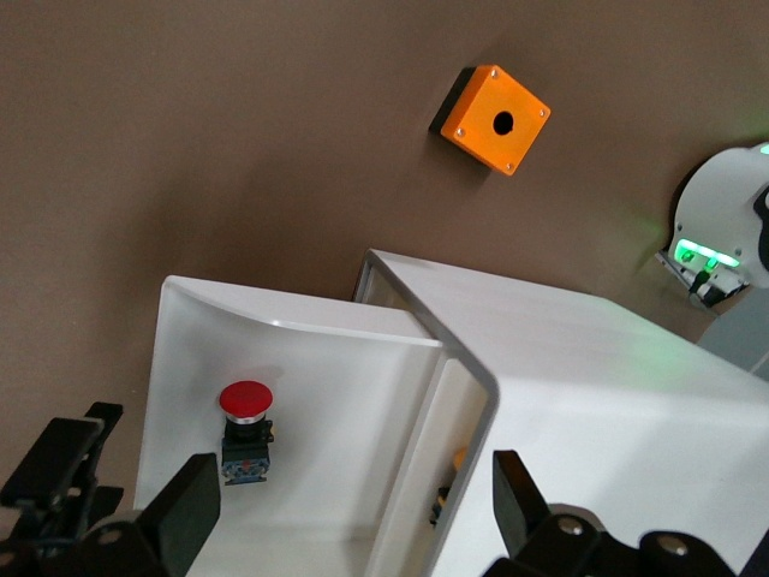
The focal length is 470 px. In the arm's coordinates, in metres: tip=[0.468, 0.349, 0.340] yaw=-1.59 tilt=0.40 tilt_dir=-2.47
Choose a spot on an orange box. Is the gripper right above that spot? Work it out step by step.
Orange box: at (489, 114)
Going straight down, the gripper lands at: (282, 212)
Offset right in the picture ≈ 0.195 m
Offset up in the picture ≈ 0.092 m
Picture right, in the arm's axes = (cos(yaw), sin(yaw)) = (cos(-1.59), sin(-1.59)) = (-0.019, -1.000)
Picture up, in the arm's axes = (-sin(yaw), cos(yaw)) = (1.000, -0.019)
Move = offset right × picture right + offset up × picture up = 0.195 × (-0.019, -1.000) + 0.092 × (1.000, -0.019) = (0.088, -0.197) m
New position = tip + move = (0.468, 0.349) + (0.088, -0.197) = (0.556, 0.152) m
Length of the move = √(0.088² + (-0.197)²) = 0.216 m
Lined up (within 0.02 m)? 0.216 ≥ 0.02, so no
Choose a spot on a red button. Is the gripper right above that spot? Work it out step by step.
Red button: at (244, 399)
Going straight down, the gripper lands at: (282, 212)
Offset right in the picture ≈ -0.051 m
Offset up in the picture ≈ -0.103 m
Picture right, in the arm's axes = (cos(yaw), sin(yaw)) = (cos(-1.59), sin(-1.59)) = (-0.019, -1.000)
Picture up, in the arm's axes = (-sin(yaw), cos(yaw)) = (1.000, -0.019)
Move = offset right × picture right + offset up × picture up = -0.051 × (-0.019, -1.000) + (-0.103) × (1.000, -0.019) = (-0.102, 0.053) m
New position = tip + move = (0.468, 0.349) + (-0.102, 0.053) = (0.366, 0.402) m
Length of the move = √((-0.102)² + 0.053²) = 0.115 m
Lined up (within 0.02 m)? 0.115 ≥ 0.02, so no
